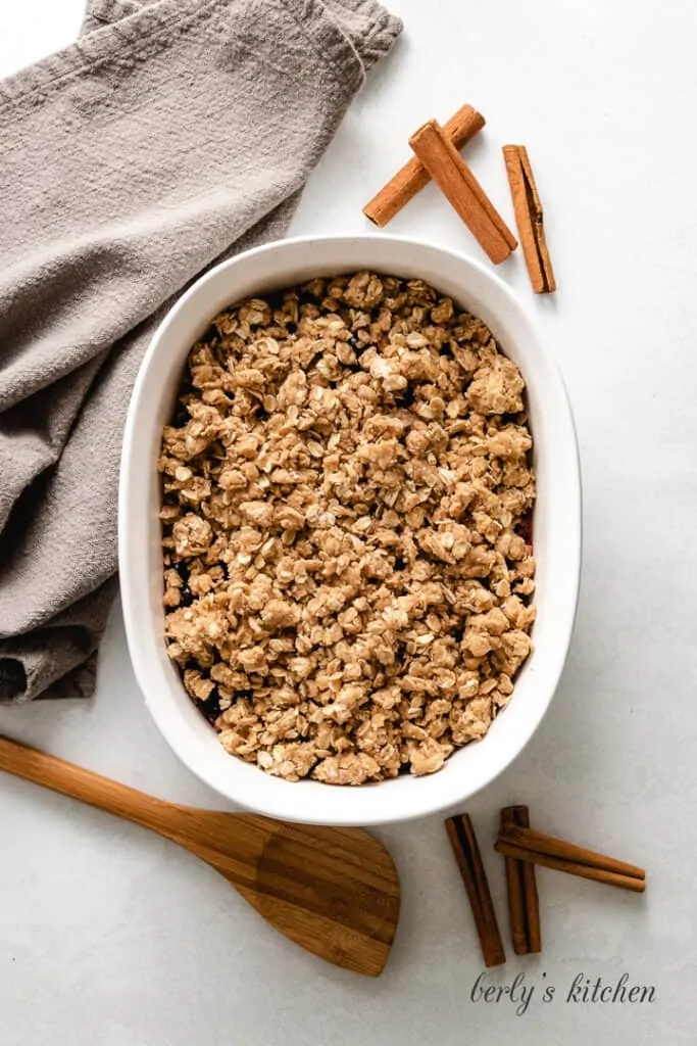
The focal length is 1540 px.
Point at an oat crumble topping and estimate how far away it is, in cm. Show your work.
Position in the image: (347, 527)
Edge pixels: (347, 782), (351, 276)
Apparent size = √((351 − 347)² + (782 − 276)²) = 506 px
Actual size ≈ 24.4 cm
Distance from the camera = focal length × actual size ÷ apparent size = 1540 × 24.4 ÷ 506 = 74.3 cm
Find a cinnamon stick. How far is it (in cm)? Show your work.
Position in the image: (476, 887)
Edge pixels: (456, 816), (496, 965)
Apparent size = √((496 − 456)² + (965 − 816)²) = 154 px
Actual size ≈ 8.4 cm
Distance from the camera = focal length × actual size ÷ apparent size = 1540 × 8.4 ÷ 154 = 84.0 cm
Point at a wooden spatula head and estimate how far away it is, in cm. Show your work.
Position in the image: (309, 884)
Edge pixels: (197, 819), (393, 932)
Apparent size = √((393 − 197)² + (932 − 819)²) = 226 px
Actual size ≈ 12.2 cm
Distance from the camera = focal length × actual size ÷ apparent size = 1540 × 12.2 ÷ 226 = 83.1 cm
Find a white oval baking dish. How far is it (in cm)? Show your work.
Position in the image: (546, 527)
Edge pixels: (345, 820), (353, 238)
Apparent size = √((353 − 345)² + (820 − 238)²) = 582 px
Actual size ≈ 27.8 cm
Distance from the camera = focal length × actual size ÷ apparent size = 1540 × 27.8 ÷ 582 = 73.6 cm
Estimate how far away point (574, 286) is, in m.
0.853
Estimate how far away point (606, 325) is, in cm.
85.4
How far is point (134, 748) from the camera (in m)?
0.846
